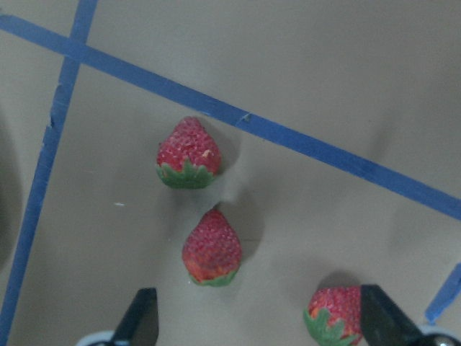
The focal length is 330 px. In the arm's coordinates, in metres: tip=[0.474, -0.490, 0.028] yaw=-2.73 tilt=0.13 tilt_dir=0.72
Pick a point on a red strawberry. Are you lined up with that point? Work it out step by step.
Red strawberry: pixel (212, 250)
Where the gripper would land: (260, 267)
Offset right in the image ≈ -0.024 m
Offset up in the image ≈ 0.018 m
Image right, in the arm's axes = (cos(yaw), sin(yaw)) = (cos(-2.73), sin(-2.73)) = (-0.916, -0.400)
Image up, in the arm's axes = (-sin(yaw), cos(yaw)) = (0.400, -0.916)
Move = offset right * image right + offset up * image up = -0.024 * (-0.916, -0.400) + 0.018 * (0.400, -0.916) = (0.029, -0.007) m
New position = tip + move = (0.474, -0.490) + (0.029, -0.007) = (0.503, -0.497) m
Distance to move = sqrt(0.029^2 + (-0.007)^2) = 0.030 m
Lined up (within 0.02 m)? 0.030 >= 0.02, so no
